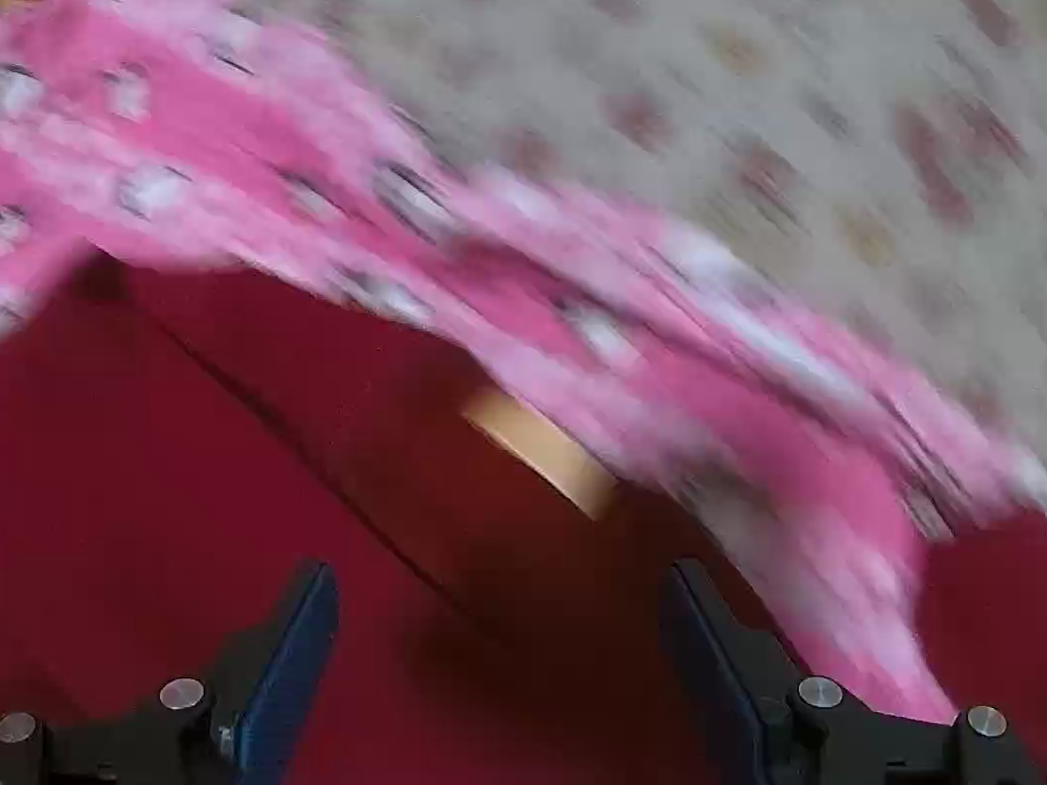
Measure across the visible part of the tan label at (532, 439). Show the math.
Physical span ≈ 6.9 cm
Edge pixels: (475, 395), (610, 500)
Span in the image = √((610 − 475)² + (500 − 395)²) = 171 px
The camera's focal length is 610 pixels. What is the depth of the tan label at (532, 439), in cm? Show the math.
Depth = focal length × physical span ÷ span in the image = 610 × 6.9 ÷ 171 = 24.6 cm
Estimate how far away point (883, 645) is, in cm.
20.8
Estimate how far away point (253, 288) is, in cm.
25.9
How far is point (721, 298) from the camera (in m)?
0.225
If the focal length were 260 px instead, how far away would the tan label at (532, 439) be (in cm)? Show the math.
Depth = focal length × physical span ÷ span in the image = 260 × 6.9 ÷ 171 = 10.5 cm
